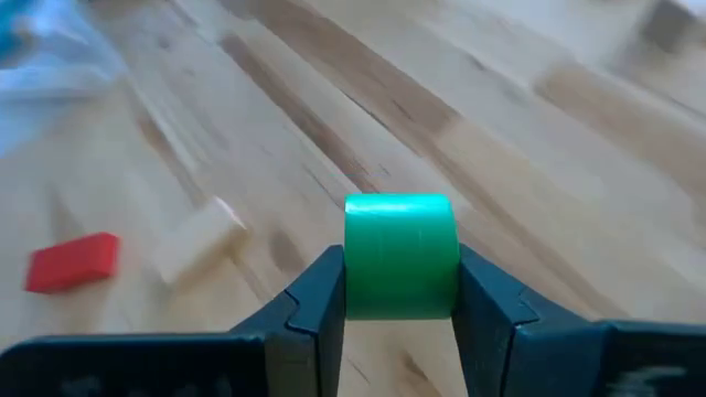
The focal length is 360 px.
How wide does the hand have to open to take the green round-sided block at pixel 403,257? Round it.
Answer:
about 3 centimeters
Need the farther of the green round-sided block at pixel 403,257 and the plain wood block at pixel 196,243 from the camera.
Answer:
the plain wood block
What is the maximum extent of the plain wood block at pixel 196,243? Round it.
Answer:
about 6 centimeters
